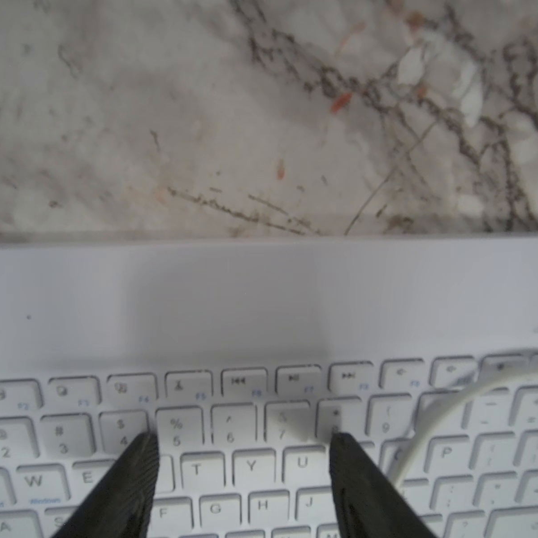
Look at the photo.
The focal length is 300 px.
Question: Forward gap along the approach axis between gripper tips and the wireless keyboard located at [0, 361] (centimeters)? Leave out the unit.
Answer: 0.5

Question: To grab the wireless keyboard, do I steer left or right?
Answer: left

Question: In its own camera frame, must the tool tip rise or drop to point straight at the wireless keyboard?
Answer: up

